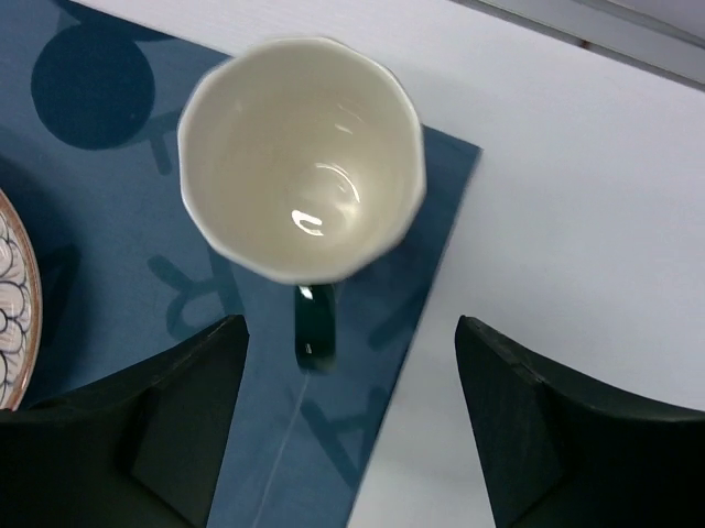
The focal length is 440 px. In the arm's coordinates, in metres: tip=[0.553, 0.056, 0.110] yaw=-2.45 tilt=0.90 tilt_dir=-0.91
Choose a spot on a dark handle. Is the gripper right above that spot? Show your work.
Dark handle: pixel (314, 325)
Where the gripper would land: (344, 305)
Gap right in the picture ≈ -0.012 m
Gap up in the picture ≈ -0.002 m
Picture right, in the arm's axes = (cos(yaw), sin(yaw)) = (cos(-2.45), sin(-2.45)) = (-0.770, -0.638)
Picture up, in the arm's axes = (-sin(yaw), cos(yaw)) = (0.638, -0.770)
Move = gap right * picture right + gap up * picture up = -0.012 * (-0.770, -0.638) + (-0.002) * (0.638, -0.770) = (0.008, 0.009) m
New position = tip + move = (0.553, 0.056) + (0.008, 0.009) = (0.561, 0.065) m
Length of the move = sqrt(0.008^2 + 0.009^2) = 0.012 m
Lined up (within 0.02 m)? 0.012 < 0.02, so yes
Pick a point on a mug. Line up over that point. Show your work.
Mug: pixel (301, 154)
Where the gripper would land: (344, 305)
Gap right in the picture ≈ -0.017 m
Gap up in the picture ≈ 0.062 m
Picture right, in the arm's axes = (cos(yaw), sin(yaw)) = (cos(-2.45), sin(-2.45)) = (-0.770, -0.638)
Picture up, in the arm's axes = (-sin(yaw), cos(yaw)) = (0.638, -0.770)
Move = gap right * picture right + gap up * picture up = -0.017 * (-0.770, -0.638) + 0.062 * (0.638, -0.770) = (0.053, -0.037) m
New position = tip + move = (0.553, 0.056) + (0.053, -0.037) = (0.606, 0.019) m
Length of the move = sqrt(0.053^2 + (-0.037)^2) = 0.065 m
Already lined up (within 0.02 m)? 0.065 >= 0.02, so no
